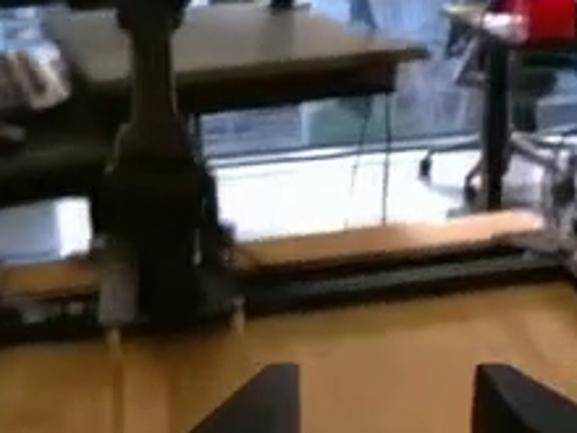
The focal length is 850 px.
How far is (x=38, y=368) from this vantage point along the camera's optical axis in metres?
0.69

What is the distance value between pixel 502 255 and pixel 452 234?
0.07m

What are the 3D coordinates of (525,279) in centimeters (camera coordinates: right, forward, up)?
(22.7, 80.2, -6.0)

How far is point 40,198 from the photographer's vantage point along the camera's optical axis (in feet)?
3.34

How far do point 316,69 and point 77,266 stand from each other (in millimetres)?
447

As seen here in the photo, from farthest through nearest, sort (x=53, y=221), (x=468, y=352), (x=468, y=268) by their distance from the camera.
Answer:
1. (x=53, y=221)
2. (x=468, y=268)
3. (x=468, y=352)

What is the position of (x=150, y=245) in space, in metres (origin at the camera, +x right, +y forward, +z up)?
(-0.117, 0.735, -0.025)

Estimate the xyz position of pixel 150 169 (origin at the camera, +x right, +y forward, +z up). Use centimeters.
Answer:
(-11.2, 70.2, 3.8)

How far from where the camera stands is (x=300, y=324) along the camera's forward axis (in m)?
0.75

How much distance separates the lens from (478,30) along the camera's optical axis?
2.80 metres

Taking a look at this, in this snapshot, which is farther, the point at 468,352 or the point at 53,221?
the point at 53,221

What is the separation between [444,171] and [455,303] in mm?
2869

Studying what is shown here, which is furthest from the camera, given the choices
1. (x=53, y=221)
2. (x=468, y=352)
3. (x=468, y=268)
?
(x=53, y=221)

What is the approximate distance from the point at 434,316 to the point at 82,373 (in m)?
0.30

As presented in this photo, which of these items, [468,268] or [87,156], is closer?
[468,268]

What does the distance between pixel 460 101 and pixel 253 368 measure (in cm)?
310.0

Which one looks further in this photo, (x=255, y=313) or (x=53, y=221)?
(x=53, y=221)

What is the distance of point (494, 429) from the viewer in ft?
0.31

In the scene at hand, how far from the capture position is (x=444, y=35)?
3.77 m

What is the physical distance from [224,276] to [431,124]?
3.00 metres

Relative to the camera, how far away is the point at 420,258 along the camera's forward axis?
835 mm

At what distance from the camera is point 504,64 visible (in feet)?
9.39

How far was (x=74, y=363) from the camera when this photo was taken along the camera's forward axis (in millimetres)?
701
